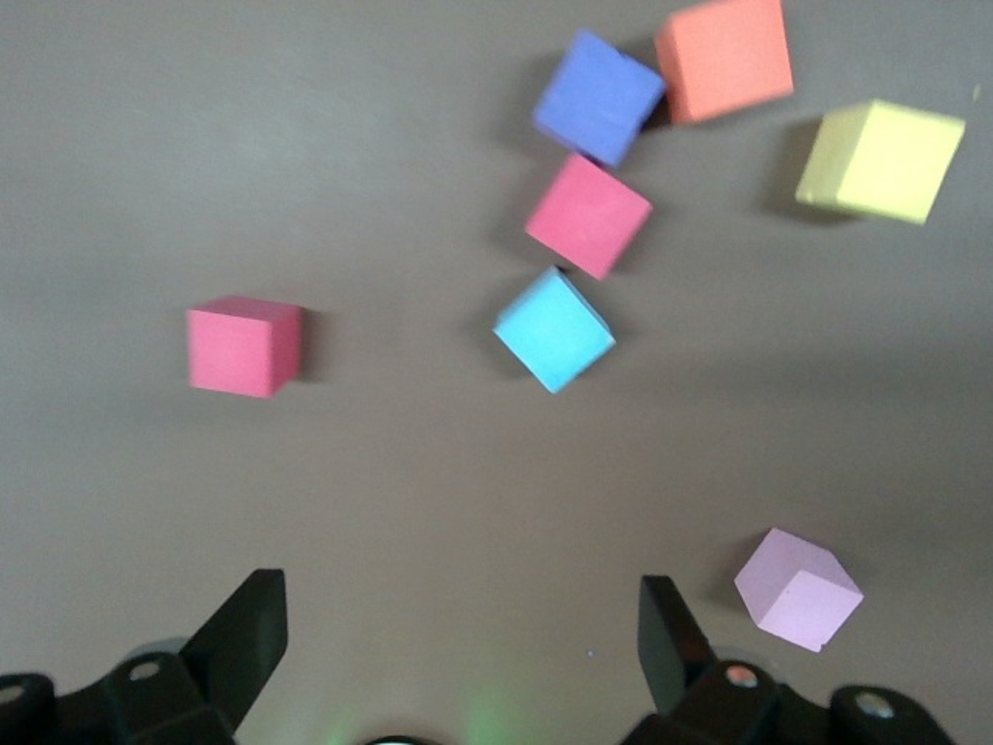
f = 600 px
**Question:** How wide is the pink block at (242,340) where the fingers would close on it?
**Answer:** 0.078 metres

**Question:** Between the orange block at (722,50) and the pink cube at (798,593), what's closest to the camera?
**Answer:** the orange block

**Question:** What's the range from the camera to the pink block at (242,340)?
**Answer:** 0.433 metres

